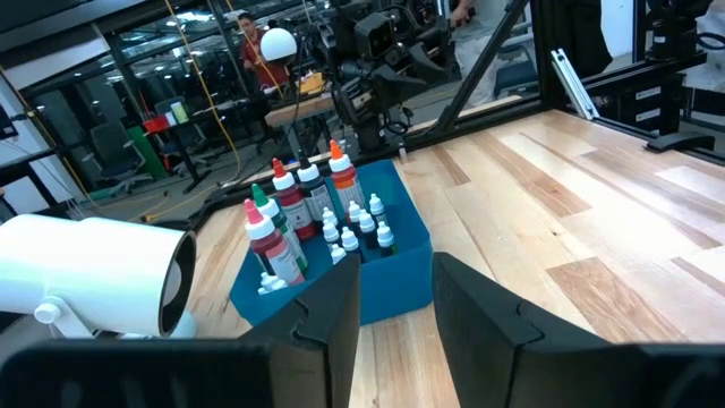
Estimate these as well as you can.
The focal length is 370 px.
What's the distance to point <634, 205> from the camera position? Answer: It's 14.9 inches away.
Judge whether point <120, 166> lies more than 310 inches away from the camera. Answer yes or no. Answer: no
Which has the lower depth value, point <428, 243> or point <704, 161>? Answer: The closer one is point <428, 243>.
Work out how far point <699, 248> is from the camera's viewpoint. Answer: 12.0 inches from the camera.
